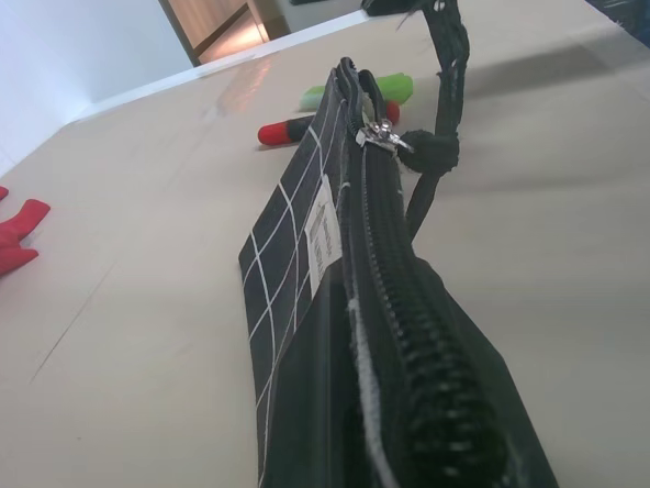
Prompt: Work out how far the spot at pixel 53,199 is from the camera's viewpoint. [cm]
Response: Looks like 53.2 centimeters.

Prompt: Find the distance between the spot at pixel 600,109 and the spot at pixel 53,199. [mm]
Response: I get 569 millimeters.

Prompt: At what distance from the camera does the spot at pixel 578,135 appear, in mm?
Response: Estimated at 249 millimeters.

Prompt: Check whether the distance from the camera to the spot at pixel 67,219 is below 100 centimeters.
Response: Yes.

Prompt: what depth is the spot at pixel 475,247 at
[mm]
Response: Close to 211 millimeters.

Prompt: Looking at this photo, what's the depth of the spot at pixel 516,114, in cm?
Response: That's 28.8 centimeters.

